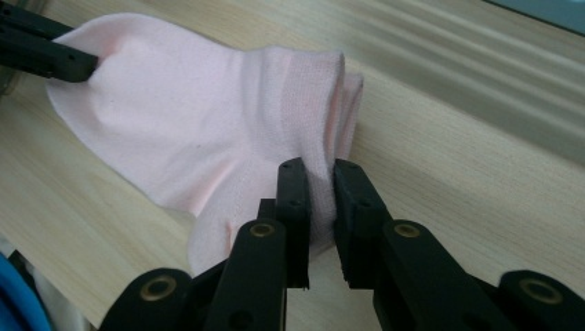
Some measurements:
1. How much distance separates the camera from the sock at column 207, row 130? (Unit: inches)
5.5 in
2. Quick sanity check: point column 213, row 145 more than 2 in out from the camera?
yes
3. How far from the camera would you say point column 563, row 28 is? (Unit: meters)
0.119 m
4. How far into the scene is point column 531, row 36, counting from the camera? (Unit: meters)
0.123 m
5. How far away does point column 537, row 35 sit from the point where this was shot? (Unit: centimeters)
12.2 cm
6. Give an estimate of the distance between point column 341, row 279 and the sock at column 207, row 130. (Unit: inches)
3.6 in
